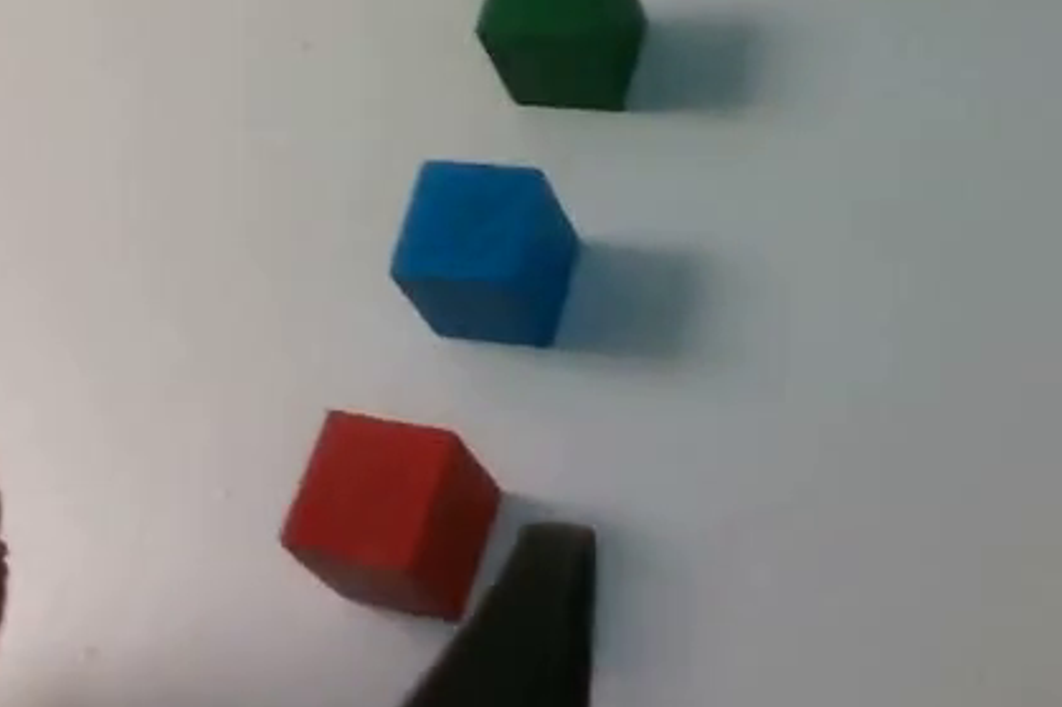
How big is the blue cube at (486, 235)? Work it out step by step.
Real span ≈ 6.7 cm
Opposite edges: (476, 337), (494, 166)
Apparent span = sqrt((494 - 476)^2 + (337 - 166)^2) = 172 px
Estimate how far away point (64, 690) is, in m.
0.556
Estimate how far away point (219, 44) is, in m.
0.723
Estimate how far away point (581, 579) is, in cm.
10.5
